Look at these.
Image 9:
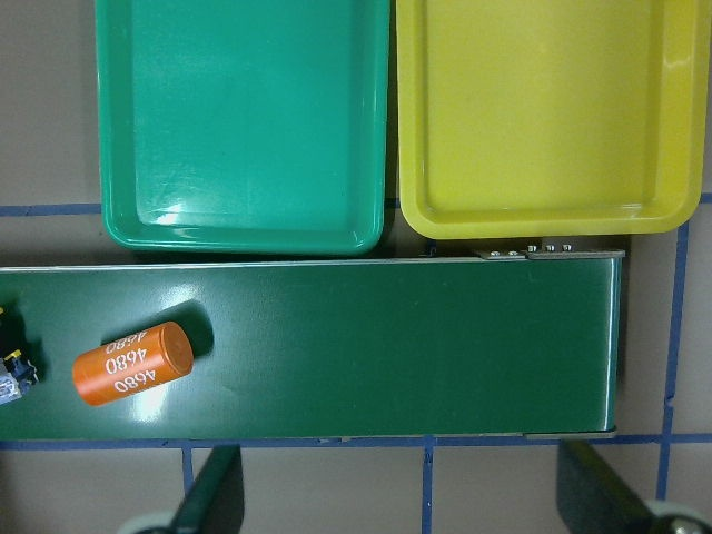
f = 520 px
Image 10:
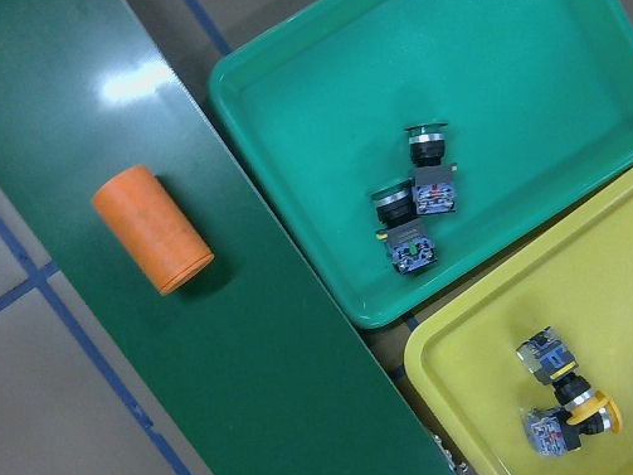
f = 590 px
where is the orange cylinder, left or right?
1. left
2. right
1

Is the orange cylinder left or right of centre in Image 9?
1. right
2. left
2

